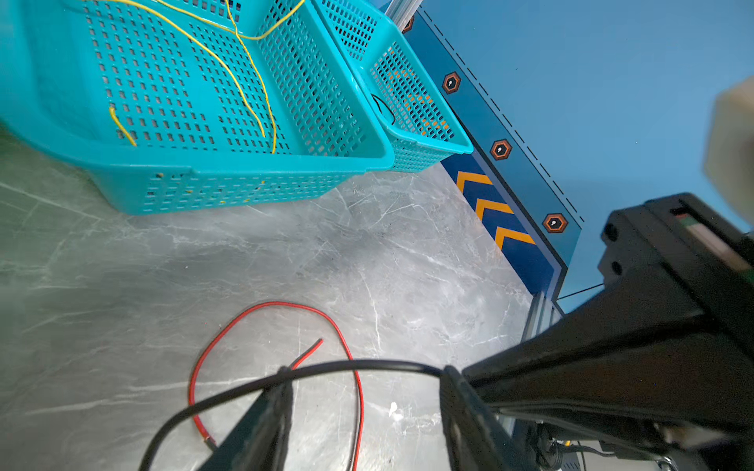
(1) How far is the teal basket near x=87, y=56 beyond where the jaws currently end, along the gripper axis? Roughly is fine.
Solution: around 22 centimeters
(2) Work out how far left or right the teal basket near x=87, y=56 is from the claw. Roughly is fine.
Solution: 26 centimeters left
(3) In the gripper frame, how far must I translate up or down so I'm aligned with the teal basket near x=87, y=56? Roughly is fine.
Solution: 11 centimeters up
